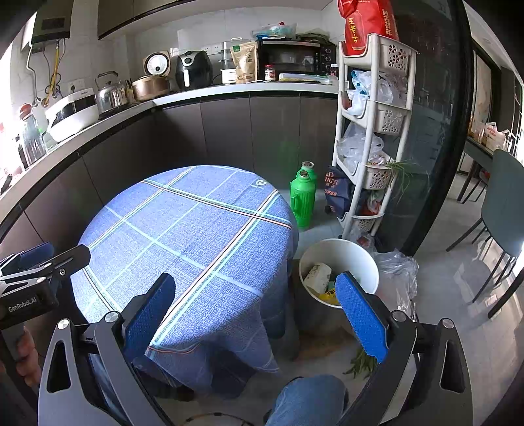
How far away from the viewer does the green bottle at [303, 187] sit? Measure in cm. 100.7 centimetres from the camera.
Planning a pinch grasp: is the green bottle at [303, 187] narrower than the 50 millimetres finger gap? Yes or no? No.
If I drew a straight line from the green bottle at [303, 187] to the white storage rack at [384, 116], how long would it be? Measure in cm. Roughly 54.7 centimetres in a straight line.
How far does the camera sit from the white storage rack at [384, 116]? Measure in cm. Estimated at 59.7 centimetres.
